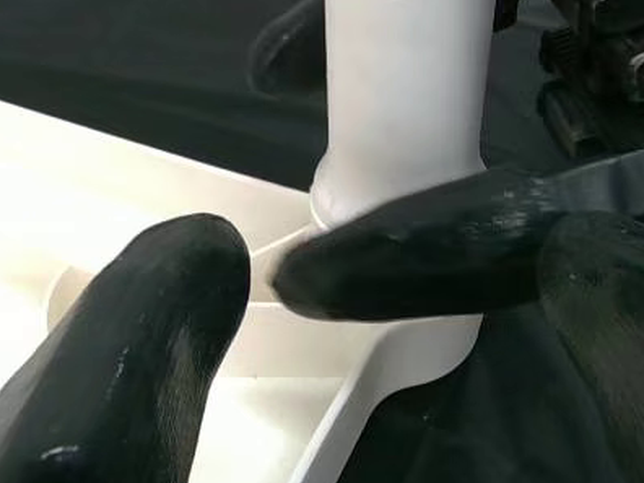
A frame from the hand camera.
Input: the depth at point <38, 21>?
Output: 33.3 centimeters
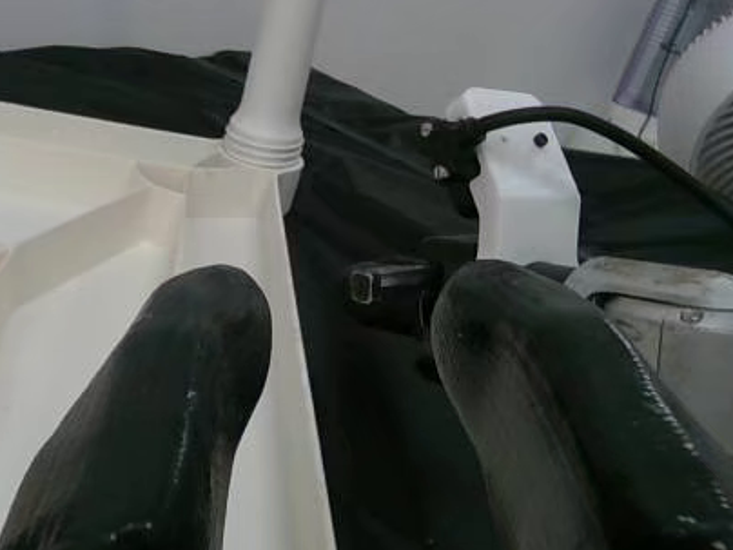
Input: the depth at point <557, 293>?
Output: 8.6 centimeters
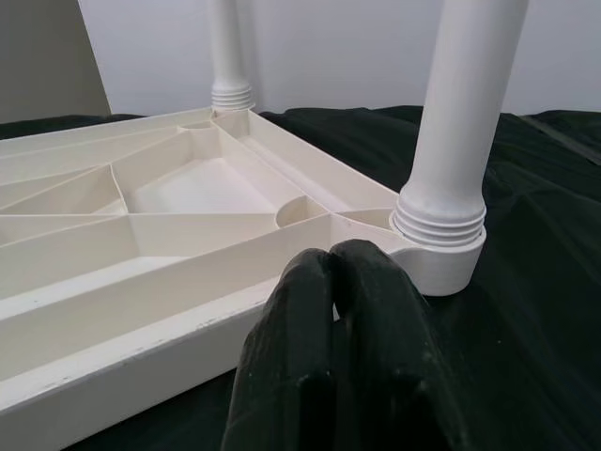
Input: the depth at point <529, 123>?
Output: 41.1 centimeters
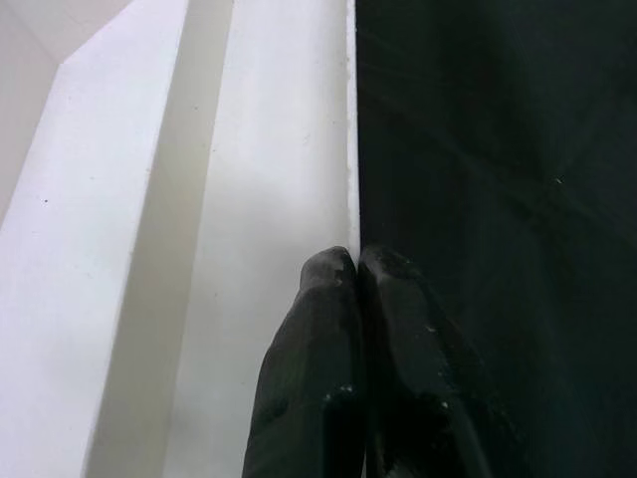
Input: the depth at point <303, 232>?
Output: 14.4 centimeters
